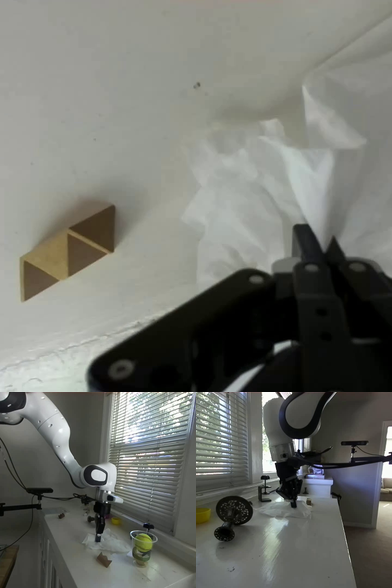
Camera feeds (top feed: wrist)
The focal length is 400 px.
Query: What distance is the spot at pixel (74,123) from the camera at in m? Roughly is fine.
Result: 0.20 m
Query: Looking at this photo, what's the depth of the towel at (245,201) in m? Roughly is fine.
Result: 0.18 m
Query: distance camera the spot at pixel (99,178)
Report lengths in m. Roughly is fine.
Result: 0.21 m
Query: Report the depth value at the spot at pixel (71,206). Report lengths in m. Roughly is fine.
Result: 0.22 m
Query: Give the depth of the spot at pixel (99,234) relative to the camera. Report lengths in m. Roughly is fine.
Result: 0.20 m
